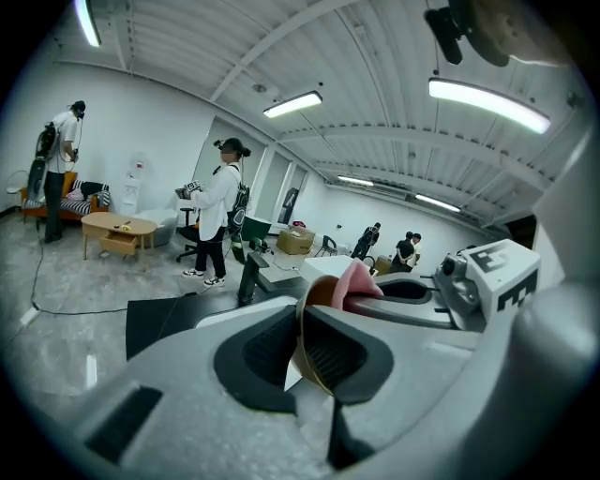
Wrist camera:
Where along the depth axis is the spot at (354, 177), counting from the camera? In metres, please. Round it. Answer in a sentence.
The depth of the spot at (354, 177) is 4.2 m.
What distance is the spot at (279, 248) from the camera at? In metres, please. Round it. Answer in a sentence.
The spot at (279, 248) lies at roughly 3.6 m from the camera.
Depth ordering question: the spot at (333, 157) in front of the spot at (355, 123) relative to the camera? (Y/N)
N
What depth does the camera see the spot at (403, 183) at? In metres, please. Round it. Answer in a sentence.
By my estimate, the spot at (403, 183) is 3.0 m from the camera.
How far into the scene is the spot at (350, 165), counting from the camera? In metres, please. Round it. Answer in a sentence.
From the viewpoint of this photo, the spot at (350, 165) is 3.9 m away.
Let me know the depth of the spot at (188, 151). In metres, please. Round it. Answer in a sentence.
In camera coordinates, the spot at (188, 151) has a depth of 2.1 m.
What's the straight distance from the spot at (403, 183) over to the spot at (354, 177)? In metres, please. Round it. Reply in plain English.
Straight-line distance, the spot at (403, 183) to the spot at (354, 177): 1.5 m.
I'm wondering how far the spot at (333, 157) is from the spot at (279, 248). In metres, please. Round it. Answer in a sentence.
Going straight from the spot at (279, 248) to the spot at (333, 157) covers 3.1 m.
